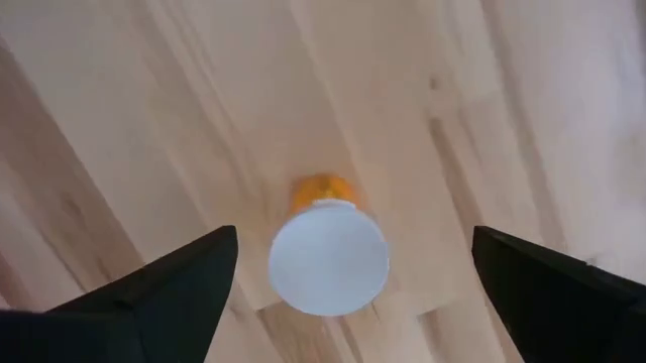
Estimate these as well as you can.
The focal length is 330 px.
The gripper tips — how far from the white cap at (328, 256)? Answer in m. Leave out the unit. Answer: 0.017
